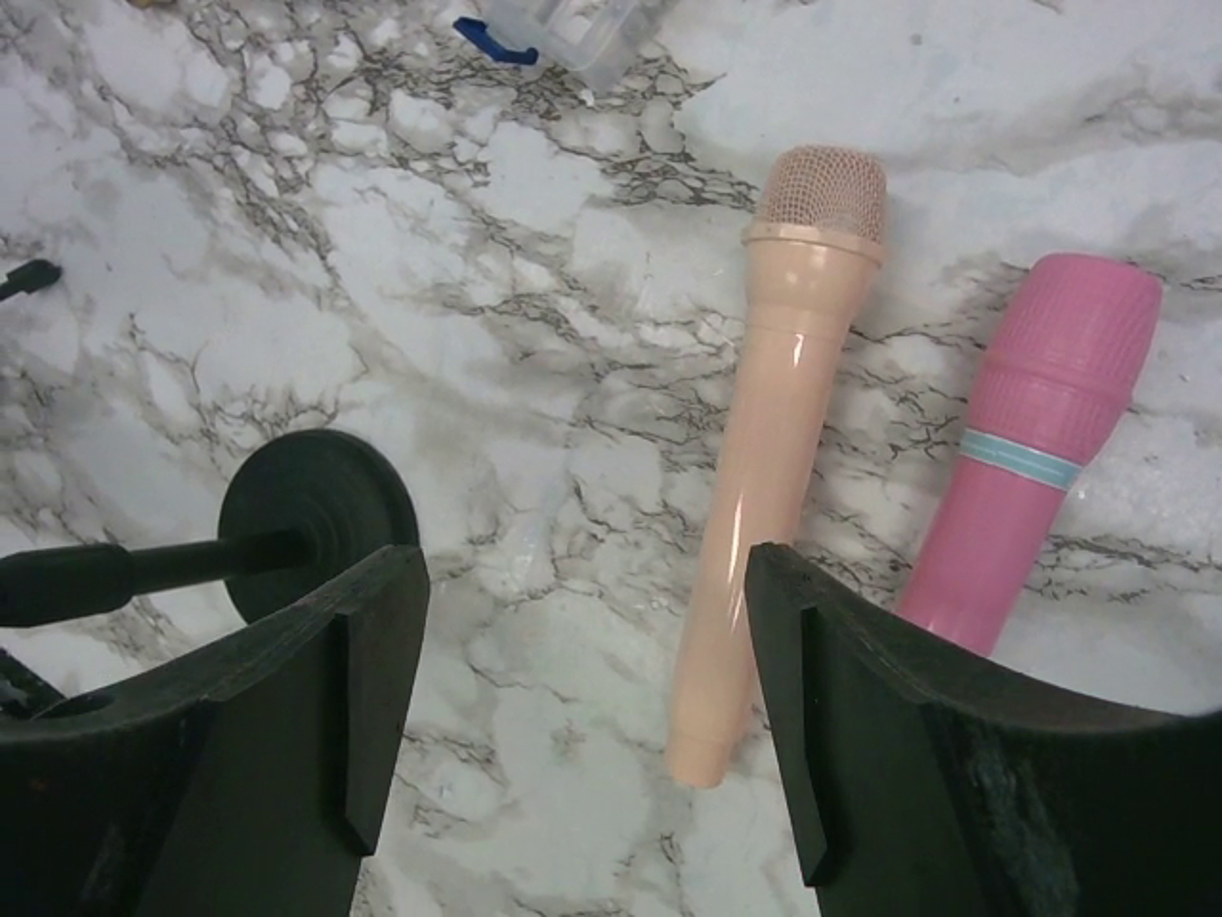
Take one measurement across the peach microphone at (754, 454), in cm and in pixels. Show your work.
Real size ≈ 22.7 cm
Opposite edges: (667, 759), (842, 149)
Apparent size = sqrt((842 - 667)^2 + (759 - 149)^2) = 635 px
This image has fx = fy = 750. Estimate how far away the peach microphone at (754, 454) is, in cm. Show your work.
Distance = focal length * real size / apparent size = 750 * 22.7 / 635 = 26.8 cm
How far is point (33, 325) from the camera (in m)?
0.43
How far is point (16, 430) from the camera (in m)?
0.44
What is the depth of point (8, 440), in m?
0.44
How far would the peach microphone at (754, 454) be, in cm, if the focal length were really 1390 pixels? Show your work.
Distance = focal length * real size / apparent size = 1390 * 22.7 / 635 = 49.7 cm
